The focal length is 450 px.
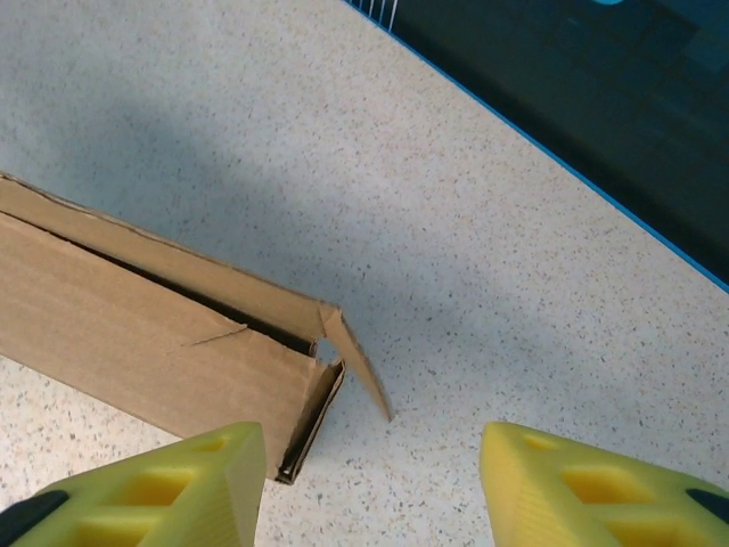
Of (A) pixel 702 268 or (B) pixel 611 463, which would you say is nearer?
(B) pixel 611 463

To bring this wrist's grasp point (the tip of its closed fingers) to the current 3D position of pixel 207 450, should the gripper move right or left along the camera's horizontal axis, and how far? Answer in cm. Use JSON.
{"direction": "left", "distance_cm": 2.9}

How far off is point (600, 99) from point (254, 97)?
1.178 feet

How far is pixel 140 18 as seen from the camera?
517 millimetres

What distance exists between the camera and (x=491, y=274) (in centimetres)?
41.9

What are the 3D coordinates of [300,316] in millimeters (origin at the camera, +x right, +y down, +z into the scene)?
(-23, 13, 157)

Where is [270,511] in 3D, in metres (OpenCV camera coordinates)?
(-0.067, 0.163, 0.309)

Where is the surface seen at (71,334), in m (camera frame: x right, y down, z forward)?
(-0.113, 0.022, 0.169)

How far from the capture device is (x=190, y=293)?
0.572ft

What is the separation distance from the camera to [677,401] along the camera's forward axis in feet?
1.258

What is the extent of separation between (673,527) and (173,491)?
73 millimetres

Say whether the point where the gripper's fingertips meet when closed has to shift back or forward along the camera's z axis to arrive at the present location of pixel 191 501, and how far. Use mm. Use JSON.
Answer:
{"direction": "back", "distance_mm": 32}

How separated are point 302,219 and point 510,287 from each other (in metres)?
0.205

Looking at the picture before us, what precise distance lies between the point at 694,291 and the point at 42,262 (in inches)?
20.69

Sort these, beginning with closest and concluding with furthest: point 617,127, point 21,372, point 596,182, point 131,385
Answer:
point 131,385
point 21,372
point 617,127
point 596,182

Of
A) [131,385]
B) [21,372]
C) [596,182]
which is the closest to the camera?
[131,385]

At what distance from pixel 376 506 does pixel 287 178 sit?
0.987ft

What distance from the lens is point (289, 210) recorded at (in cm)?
42.3

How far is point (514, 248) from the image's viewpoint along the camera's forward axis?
0.435 m

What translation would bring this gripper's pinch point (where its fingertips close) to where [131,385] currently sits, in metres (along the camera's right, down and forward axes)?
(-0.091, 0.006, 0.075)

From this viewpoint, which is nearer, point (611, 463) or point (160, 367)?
point (611, 463)

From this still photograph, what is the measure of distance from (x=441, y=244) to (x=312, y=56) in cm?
28.3

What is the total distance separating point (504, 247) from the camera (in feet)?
1.422

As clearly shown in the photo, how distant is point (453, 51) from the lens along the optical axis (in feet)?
1.749

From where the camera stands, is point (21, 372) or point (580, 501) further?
point (21, 372)

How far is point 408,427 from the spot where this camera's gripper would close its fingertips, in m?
0.268

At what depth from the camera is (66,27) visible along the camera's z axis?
496 millimetres
